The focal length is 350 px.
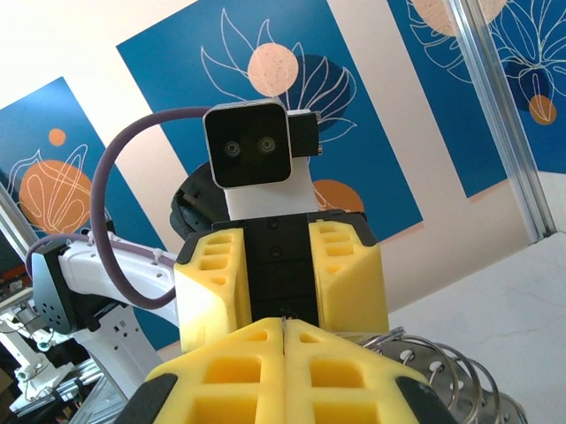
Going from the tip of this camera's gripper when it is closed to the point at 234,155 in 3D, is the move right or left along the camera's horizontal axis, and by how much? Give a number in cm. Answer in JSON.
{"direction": "left", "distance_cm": 2.5}

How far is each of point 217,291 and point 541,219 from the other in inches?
34.78

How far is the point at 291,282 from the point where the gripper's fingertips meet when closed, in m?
0.089

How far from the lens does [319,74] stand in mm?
707

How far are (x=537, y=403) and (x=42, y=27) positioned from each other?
1.014 meters

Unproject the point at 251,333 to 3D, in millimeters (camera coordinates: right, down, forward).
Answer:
(-7, 28, 81)

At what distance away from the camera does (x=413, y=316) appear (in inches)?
27.48

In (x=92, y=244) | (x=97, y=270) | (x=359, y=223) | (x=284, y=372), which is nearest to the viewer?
(x=284, y=372)

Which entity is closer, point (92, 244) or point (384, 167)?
point (92, 244)

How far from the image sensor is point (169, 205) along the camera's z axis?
74.7 centimetres

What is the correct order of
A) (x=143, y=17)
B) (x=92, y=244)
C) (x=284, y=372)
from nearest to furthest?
(x=284, y=372) → (x=92, y=244) → (x=143, y=17)

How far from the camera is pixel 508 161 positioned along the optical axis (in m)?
0.746

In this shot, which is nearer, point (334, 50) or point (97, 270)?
point (97, 270)

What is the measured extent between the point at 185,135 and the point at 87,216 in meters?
0.277

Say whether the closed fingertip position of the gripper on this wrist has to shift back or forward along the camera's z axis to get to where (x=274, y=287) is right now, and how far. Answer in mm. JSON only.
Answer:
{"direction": "forward", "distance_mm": 89}

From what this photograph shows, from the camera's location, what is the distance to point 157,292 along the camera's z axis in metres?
0.335

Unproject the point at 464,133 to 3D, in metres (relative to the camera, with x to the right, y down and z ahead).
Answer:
(0.395, -0.168, 0.742)

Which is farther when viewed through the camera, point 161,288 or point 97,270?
point 97,270

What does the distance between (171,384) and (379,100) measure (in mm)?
746

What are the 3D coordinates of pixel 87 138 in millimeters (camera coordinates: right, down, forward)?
(-399, -153, 713)

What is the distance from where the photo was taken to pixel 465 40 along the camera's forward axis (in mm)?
691

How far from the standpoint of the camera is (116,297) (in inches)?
14.86

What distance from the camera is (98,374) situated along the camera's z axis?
45.59 inches

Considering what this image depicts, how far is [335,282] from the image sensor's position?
0.360 ft

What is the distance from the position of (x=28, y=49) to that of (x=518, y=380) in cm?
100.9

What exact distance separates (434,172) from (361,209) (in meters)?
0.179

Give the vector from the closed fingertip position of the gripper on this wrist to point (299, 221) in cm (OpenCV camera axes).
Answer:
(0.8, -2.9, 8.6)
